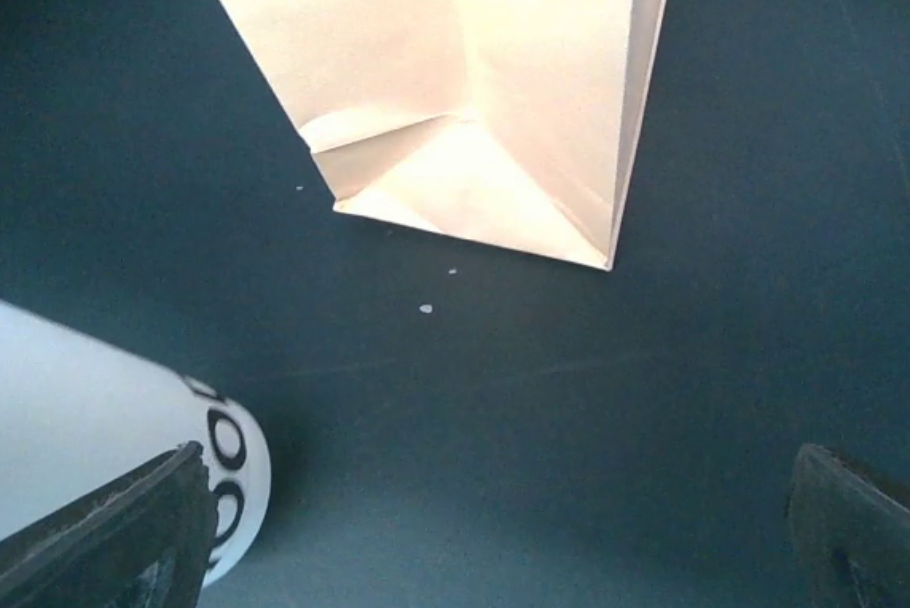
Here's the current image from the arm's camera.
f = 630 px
From the fingertips, the distance to the cream paper bag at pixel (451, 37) comes to 5 inches.
The outer cup at pixel (77, 409) sits 5 inches from the camera.
Seen from the wrist camera, the outer cup at pixel (77, 409) is offset from the fingertips by 4 inches left.
